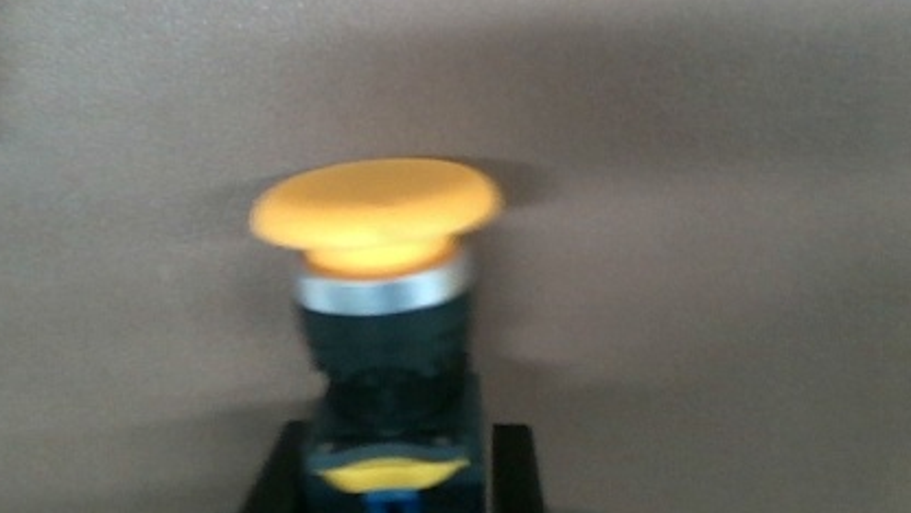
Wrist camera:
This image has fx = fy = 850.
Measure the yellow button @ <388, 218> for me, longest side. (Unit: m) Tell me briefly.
0.04 meters.
